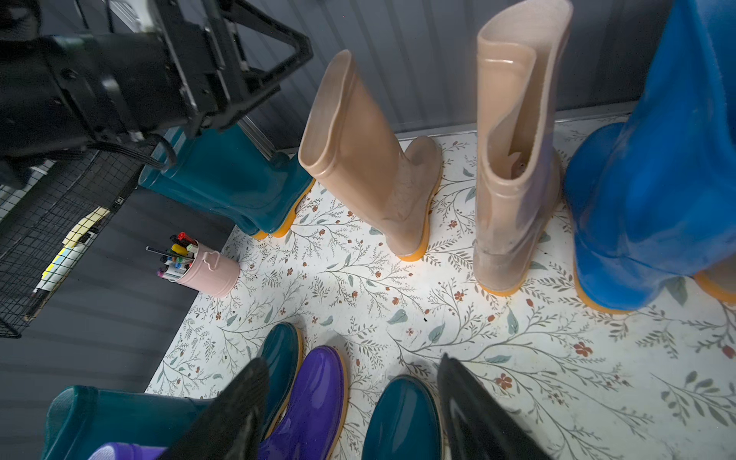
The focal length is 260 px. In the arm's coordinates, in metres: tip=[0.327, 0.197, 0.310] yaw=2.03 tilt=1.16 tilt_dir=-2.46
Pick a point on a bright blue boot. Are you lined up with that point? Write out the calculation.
Bright blue boot: pixel (650, 181)
Where the gripper would land, going straight down: (470, 414)
Offset right in the image: about 0.156 m
Offset up in the image: about 0.098 m
Image right, in the arm's axes = (cos(yaw), sin(yaw)) = (cos(2.03), sin(2.03)) = (-0.443, 0.896)
Image up, in the arm's axes = (-sin(yaw), cos(yaw)) = (-0.896, -0.443)
Move = offset right * image right + offset up * image up = 0.156 * (-0.443, 0.896) + 0.098 * (-0.896, -0.443) = (-0.157, 0.096) m
Target = tip + move = (0.327, 0.197) + (-0.157, 0.096) = (0.170, 0.293) m
Distance to move = sqrt((-0.157)^2 + 0.096^2) = 0.184 m
Lined up (within 0.02 m)? 0.184 >= 0.02, so no
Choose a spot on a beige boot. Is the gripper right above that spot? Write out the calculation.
Beige boot: pixel (384, 181)
Where the gripper would land, going straight down: (470, 414)
Offset right in the image: about -0.025 m
Offset up in the image: about 0.214 m
Image right, in the arm's axes = (cos(yaw), sin(yaw)) = (cos(2.03), sin(2.03)) = (-0.443, 0.896)
Image up, in the arm's axes = (-sin(yaw), cos(yaw)) = (-0.896, -0.443)
Move = offset right * image right + offset up * image up = -0.025 * (-0.443, 0.896) + 0.214 * (-0.896, -0.443) = (-0.181, -0.117) m
Target = tip + move = (0.327, 0.197) + (-0.181, -0.117) = (0.146, 0.080) m
Distance to move = sqrt((-0.181)^2 + (-0.117)^2) = 0.216 m
Lined up (within 0.02 m)? 0.216 >= 0.02, so no
